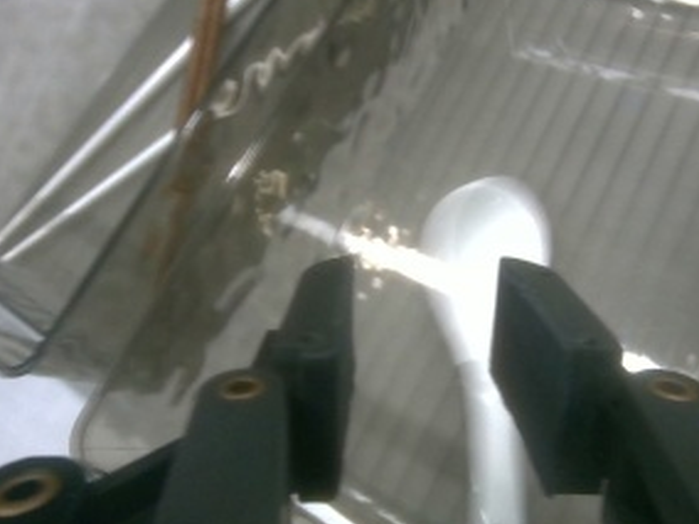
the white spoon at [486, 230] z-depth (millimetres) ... 210
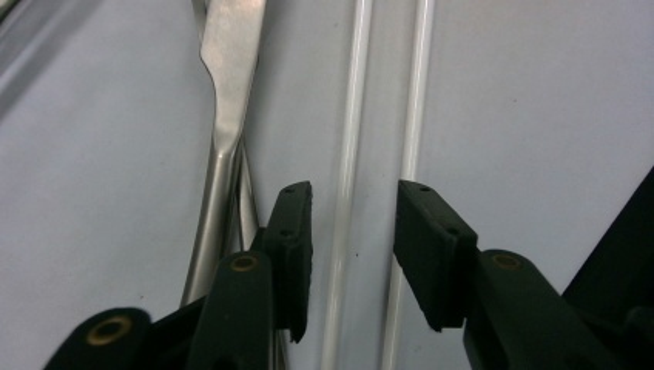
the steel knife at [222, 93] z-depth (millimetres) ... 123
